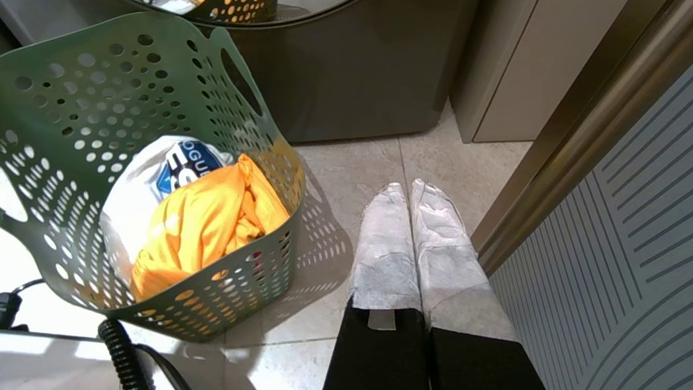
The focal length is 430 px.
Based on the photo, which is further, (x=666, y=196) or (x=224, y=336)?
(x=224, y=336)

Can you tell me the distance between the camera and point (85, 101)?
0.644 meters

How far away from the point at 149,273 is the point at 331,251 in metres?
0.298

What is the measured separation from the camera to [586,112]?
0.325 m

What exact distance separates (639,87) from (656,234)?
109mm

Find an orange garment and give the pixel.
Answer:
(198, 224)

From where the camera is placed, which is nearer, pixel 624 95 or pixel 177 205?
pixel 624 95

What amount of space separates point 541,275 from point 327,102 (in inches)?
18.48

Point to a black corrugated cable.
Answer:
(126, 371)

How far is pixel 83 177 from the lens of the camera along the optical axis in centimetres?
69.3

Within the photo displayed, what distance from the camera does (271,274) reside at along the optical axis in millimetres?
588

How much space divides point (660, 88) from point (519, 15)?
402 mm

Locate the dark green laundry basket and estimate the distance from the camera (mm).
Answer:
(79,104), 642 mm

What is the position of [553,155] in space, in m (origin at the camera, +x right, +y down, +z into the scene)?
(0.187, -0.035, 0.375)

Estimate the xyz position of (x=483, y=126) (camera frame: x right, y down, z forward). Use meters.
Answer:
(0.281, -0.139, 0.862)

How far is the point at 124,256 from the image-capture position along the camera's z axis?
0.650 m

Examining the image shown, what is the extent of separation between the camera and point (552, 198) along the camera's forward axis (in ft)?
1.401

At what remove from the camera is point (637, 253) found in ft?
1.067

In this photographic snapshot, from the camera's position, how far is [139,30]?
614 mm
